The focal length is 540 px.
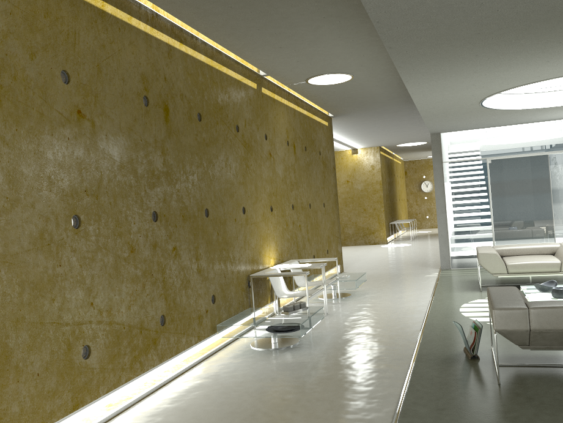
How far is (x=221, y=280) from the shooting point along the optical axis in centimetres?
587

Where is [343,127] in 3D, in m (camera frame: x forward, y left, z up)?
(13.05, -1.49, 2.04)

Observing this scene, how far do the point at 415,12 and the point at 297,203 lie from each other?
5.24 meters

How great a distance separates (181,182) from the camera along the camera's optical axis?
520 cm

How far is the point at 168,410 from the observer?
4068 millimetres

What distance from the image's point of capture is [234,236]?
6.28 m

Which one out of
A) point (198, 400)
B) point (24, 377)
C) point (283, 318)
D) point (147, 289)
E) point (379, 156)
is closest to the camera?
point (24, 377)

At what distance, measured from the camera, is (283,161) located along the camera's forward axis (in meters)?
8.21

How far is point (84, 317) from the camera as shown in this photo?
3.77 meters

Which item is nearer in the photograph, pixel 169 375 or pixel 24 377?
pixel 24 377

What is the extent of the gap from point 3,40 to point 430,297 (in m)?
6.34

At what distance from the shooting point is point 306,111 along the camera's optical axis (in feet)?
31.8

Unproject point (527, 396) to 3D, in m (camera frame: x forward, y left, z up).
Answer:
(3.73, -1.70, -1.28)

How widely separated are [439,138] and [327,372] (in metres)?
7.17

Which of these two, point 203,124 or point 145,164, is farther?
point 203,124

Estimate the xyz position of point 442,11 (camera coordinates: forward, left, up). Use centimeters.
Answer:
(372, -112, 138)

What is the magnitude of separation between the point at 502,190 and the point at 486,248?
95.7 inches

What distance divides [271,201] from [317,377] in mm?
3425

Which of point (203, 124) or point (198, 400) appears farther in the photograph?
point (203, 124)

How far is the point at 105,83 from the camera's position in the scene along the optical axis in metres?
4.18

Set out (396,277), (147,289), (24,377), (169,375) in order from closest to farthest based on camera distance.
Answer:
(24,377)
(147,289)
(169,375)
(396,277)

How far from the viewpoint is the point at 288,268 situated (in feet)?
23.3

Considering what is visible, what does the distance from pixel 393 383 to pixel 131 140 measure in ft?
9.40
